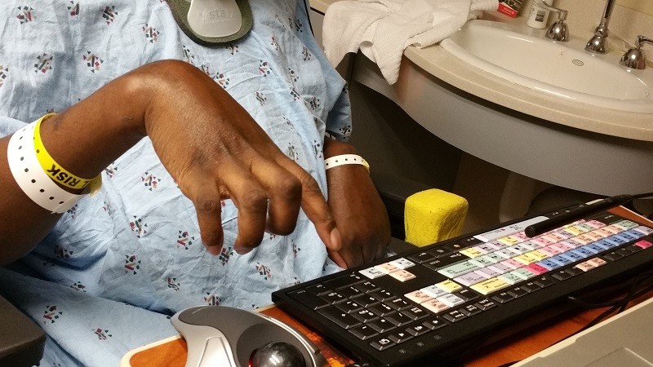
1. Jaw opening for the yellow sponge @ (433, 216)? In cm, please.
Approx. 7.1 cm
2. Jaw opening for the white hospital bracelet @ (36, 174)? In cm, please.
Approx. 2.3 cm
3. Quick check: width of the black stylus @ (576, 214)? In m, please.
Approx. 0.009 m
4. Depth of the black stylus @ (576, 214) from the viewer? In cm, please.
Approx. 91.4 cm
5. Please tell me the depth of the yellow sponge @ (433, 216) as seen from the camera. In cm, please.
Approx. 110.3 cm
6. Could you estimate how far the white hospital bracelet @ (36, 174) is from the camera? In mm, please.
Approx. 832 mm
